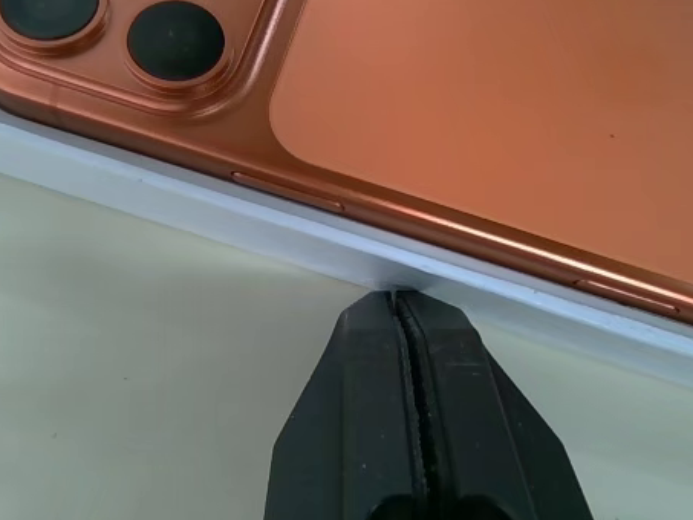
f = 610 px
**The surface at x=608, y=156 is how far from the surface at x=144, y=514?
(A) 17.9 cm (B) 8.9 cm**
B

**Which is closest to the camera between the surface at x=658, y=387 and the surface at x=473, y=448?
(A) the surface at x=658, y=387 (B) the surface at x=473, y=448**
B

**Camera-to-surface at x=198, y=92 range?
(A) 5.4 cm (B) 3.5 cm (C) 8.4 cm**
C

